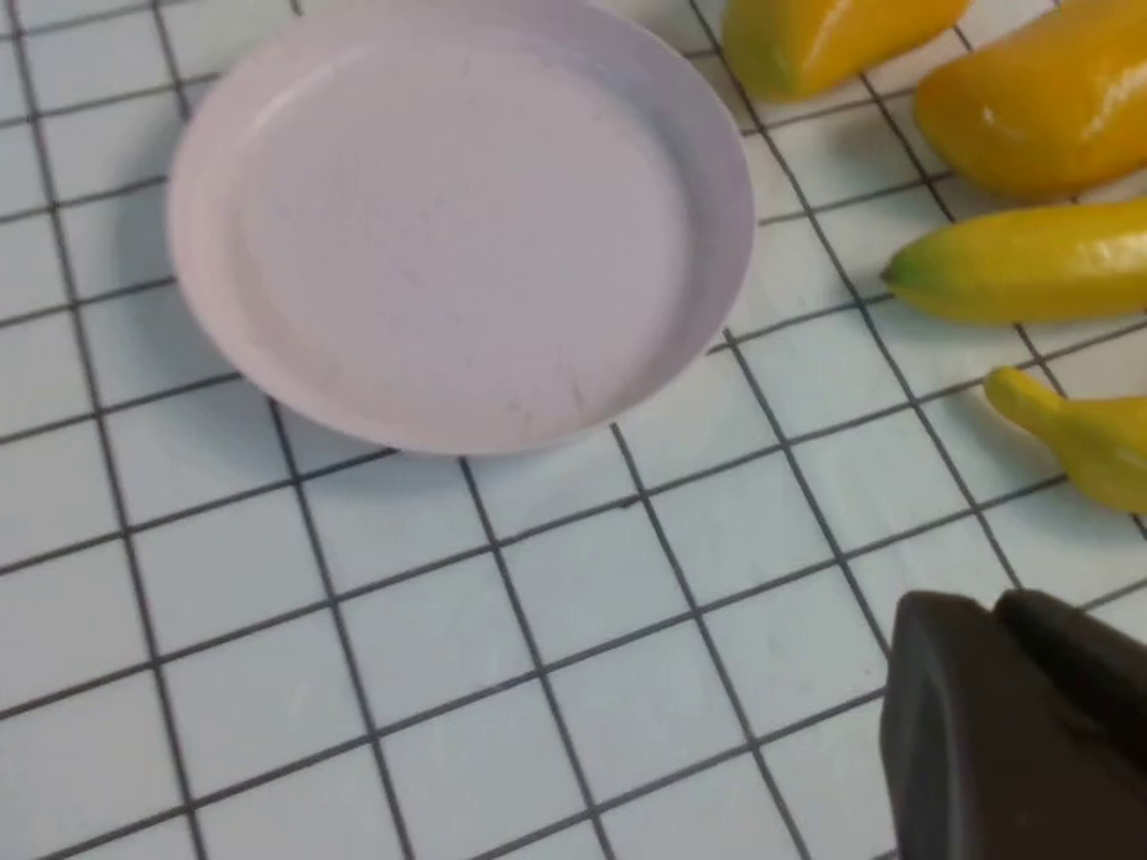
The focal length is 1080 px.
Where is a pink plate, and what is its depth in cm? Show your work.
Location: (457, 215)
Edge pixels: (167, 227), (753, 227)
Apparent size = 753 - 167 = 586 px
Physical size ~ 18.2 cm
Depth = focal length * physical size / apparent size = 1080 * 18.2 / 586 = 33.5 cm
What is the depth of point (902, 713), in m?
0.10
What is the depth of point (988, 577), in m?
0.32
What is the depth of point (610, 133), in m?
0.38
